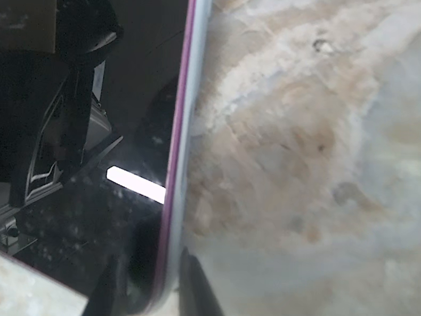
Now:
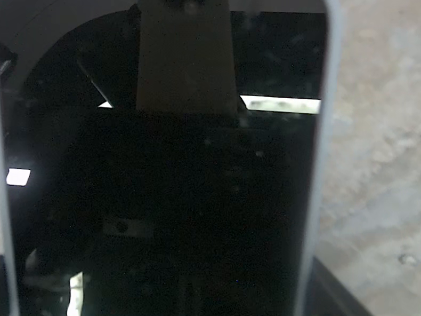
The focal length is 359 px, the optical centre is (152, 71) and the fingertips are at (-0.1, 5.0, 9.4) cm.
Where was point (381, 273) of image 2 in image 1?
[295, 61]
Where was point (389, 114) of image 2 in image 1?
out of view
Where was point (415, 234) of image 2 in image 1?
[332, 17]
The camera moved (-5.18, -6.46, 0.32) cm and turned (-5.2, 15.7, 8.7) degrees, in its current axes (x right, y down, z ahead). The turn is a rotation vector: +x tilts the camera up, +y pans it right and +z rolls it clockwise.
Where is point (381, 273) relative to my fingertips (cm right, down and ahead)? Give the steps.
Match in image 1: (295, 61)
Lens distortion: small
With the camera's turn undone = (295, 61) rotated by (5.2, -15.7, -8.7) degrees = (186, 17)
Parallax in y = 17 - 273 = -256 px
Pixels from centre = 17 - 71 = -54 px
Depth = (focal length * move down - pixels from centre * move ahead) / parallax = (359 * (-6.46) - (-54) * 0.32) / (-256) = (-2319.14 - (-17.28)) / (-256) = -2301.86 / (-256) = 9.0 cm
Right of the camera: about 5.8 cm
Down from the camera: about 4.8 cm
From the fingertips = (right, down, depth) - fingertips = (5.8, 4.8, 9.0) - (-0.1, 5.0, 9.4) = (5.9, -0.2, -0.4) cm
Would closing now pinch that exact spot? no
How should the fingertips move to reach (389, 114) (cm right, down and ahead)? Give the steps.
Match in image 1: out of view, so can't triangulate
Estimated depth: about 8.6 cm
Right of the camera = (x - centre x) * depth / focal length = (389 - 152) * 8.6 / 359 = 5.7 cm
Down from the camera = (y - centre y) * depth / focal length = (114 - 71) * 8.6 / 359 = 1.0 cm
From the fingertips = (right, down, depth) - fingertips = (5.7, 1.0, 8.6) - (-0.1, 5.0, 9.4) = (5.8, -4.0, -0.8) cm
Would closing now pinch that exact spot? no
